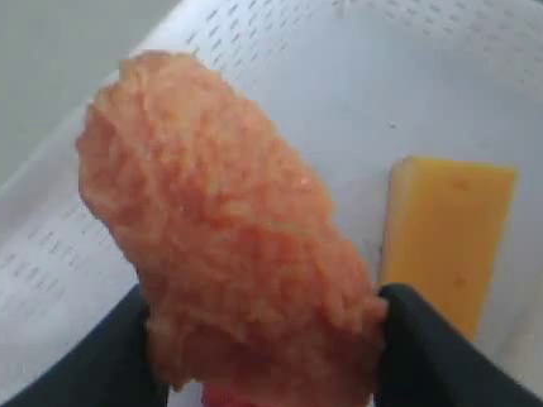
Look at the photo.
The depth of the spot at (539, 210) is 0.24m.
In this image, the depth of the spot at (67, 158) is roughly 0.16m.
The spot at (149, 276) has a depth from the camera of 0.10m.
Between the spot at (498, 13) and the spot at (262, 291), the nearer to the camera turns out to be the spot at (262, 291).
From where the picture was taken, the spot at (472, 310) is about 0.21m away.
The camera sees the spot at (71, 214) at a depth of 0.18m.
The direct distance between the spot at (498, 13) and the spot at (472, 310) works out to 0.11m.
